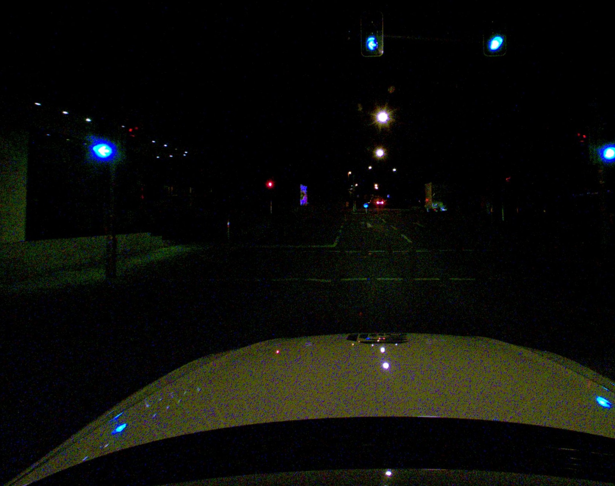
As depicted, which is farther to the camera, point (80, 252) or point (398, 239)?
point (398, 239)

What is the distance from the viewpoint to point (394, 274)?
24.4ft

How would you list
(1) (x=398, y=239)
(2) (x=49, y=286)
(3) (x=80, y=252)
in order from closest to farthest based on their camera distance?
(2) (x=49, y=286), (3) (x=80, y=252), (1) (x=398, y=239)

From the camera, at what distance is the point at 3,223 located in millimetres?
7756

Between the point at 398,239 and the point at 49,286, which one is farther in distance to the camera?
the point at 398,239

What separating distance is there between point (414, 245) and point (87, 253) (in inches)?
346

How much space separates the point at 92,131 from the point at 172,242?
14.5ft

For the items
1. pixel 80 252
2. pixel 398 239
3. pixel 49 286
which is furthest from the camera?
pixel 398 239

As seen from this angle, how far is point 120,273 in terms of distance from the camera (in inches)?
336

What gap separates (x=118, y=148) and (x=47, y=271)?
9.26ft

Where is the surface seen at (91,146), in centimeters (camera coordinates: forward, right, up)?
(855, -447, 206)

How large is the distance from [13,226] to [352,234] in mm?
11355

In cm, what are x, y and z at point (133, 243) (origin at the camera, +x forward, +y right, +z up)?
(1122, -463, 4)

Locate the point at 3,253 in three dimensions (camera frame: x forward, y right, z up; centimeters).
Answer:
(781, -534, -12)

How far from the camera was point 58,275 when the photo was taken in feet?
27.7

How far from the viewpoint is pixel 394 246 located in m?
11.9

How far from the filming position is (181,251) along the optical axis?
11.8m

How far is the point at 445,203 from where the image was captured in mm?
29434

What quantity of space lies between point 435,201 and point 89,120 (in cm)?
2640

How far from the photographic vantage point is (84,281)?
780cm

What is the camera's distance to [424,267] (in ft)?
26.6

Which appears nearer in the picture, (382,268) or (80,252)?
(382,268)

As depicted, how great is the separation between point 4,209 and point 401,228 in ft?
49.7
